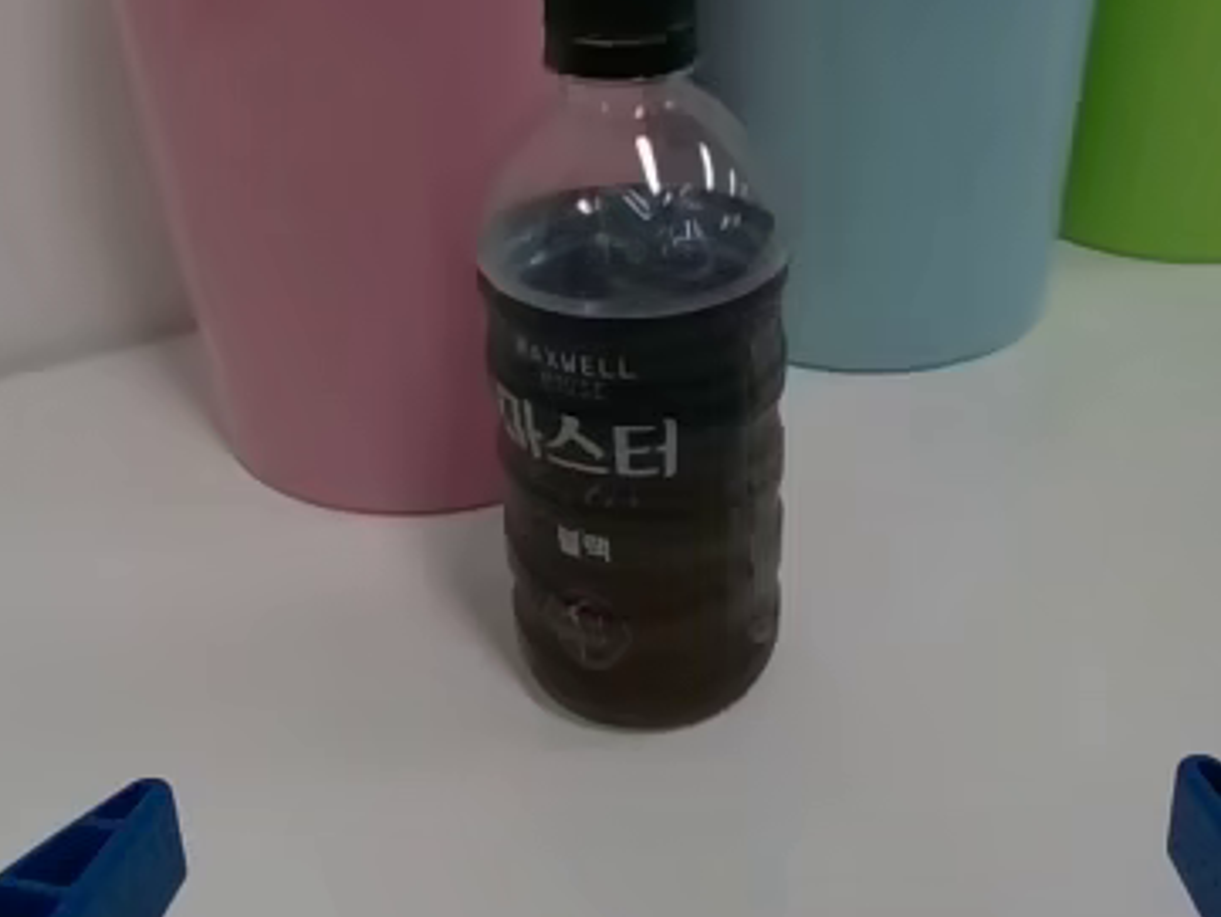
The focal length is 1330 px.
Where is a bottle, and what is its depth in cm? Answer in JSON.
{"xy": [634, 353], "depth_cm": 27.0}
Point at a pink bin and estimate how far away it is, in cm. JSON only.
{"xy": [323, 55], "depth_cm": 32.9}
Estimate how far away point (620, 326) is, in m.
0.267
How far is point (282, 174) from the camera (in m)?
0.350
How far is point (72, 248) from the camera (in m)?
0.477
